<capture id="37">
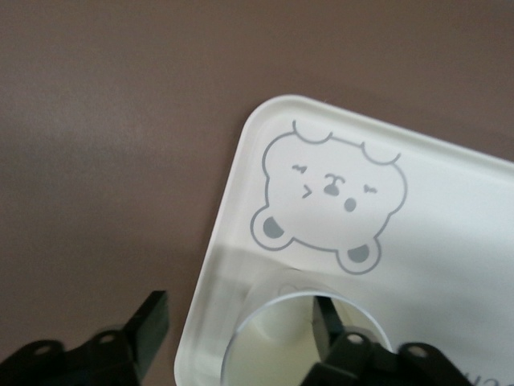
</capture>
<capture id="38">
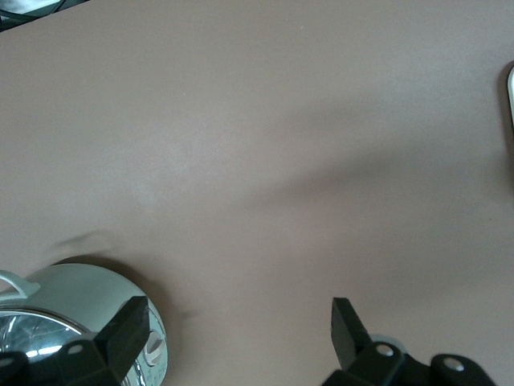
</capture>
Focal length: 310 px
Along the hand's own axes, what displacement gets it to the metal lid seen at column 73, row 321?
190 millimeters to the left, 87 millimeters down, 161 millimeters forward.
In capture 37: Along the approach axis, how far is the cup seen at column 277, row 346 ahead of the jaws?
39 millimeters.
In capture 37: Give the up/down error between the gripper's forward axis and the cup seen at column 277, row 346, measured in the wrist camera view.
41 millimeters down.
